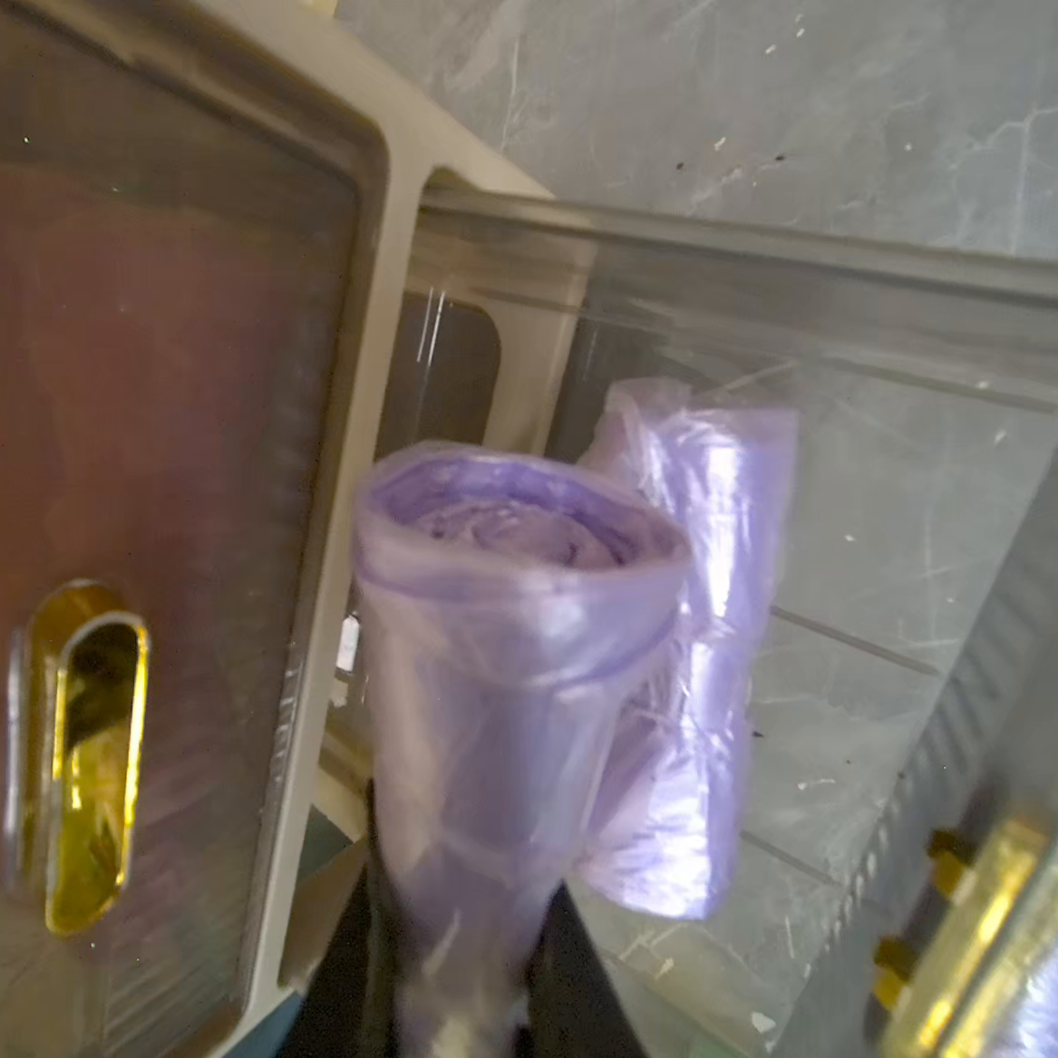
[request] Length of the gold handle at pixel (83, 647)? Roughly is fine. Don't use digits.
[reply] Six centimetres.
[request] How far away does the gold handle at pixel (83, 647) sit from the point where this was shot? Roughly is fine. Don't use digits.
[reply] Nine centimetres.
